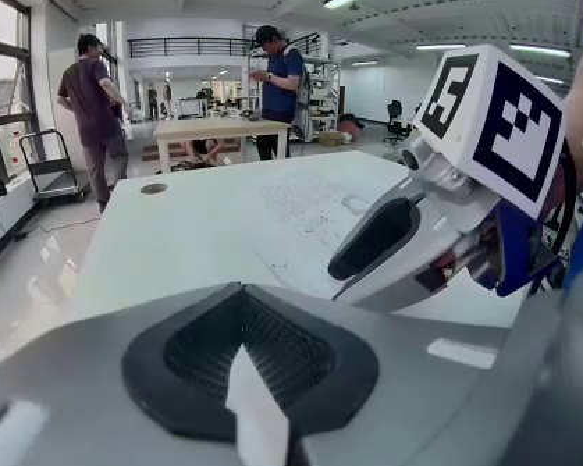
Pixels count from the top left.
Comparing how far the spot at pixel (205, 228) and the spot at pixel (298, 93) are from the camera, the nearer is the spot at pixel (205, 228).
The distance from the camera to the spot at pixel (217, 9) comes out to 2299 mm.
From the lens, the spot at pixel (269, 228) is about 305 mm away.
